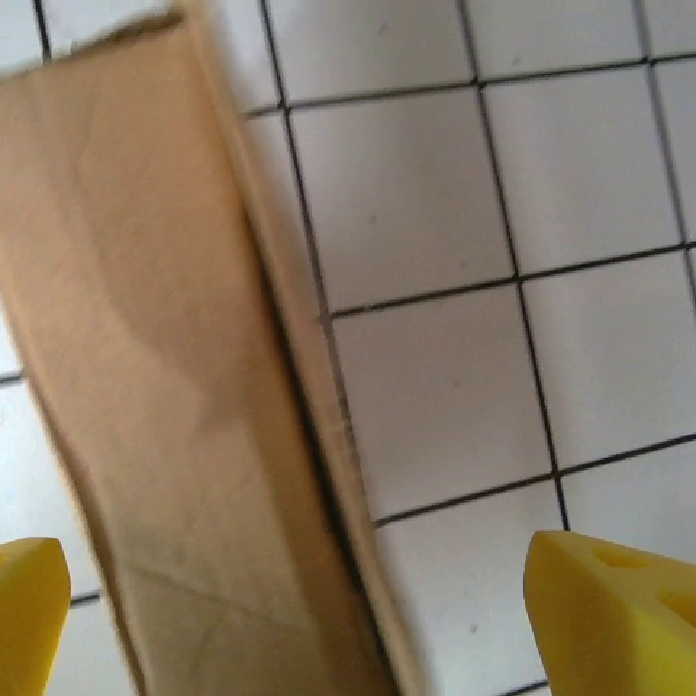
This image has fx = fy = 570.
the cardboard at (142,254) distance to camera ... 0.10 m
lateral correction for the cardboard ... Left
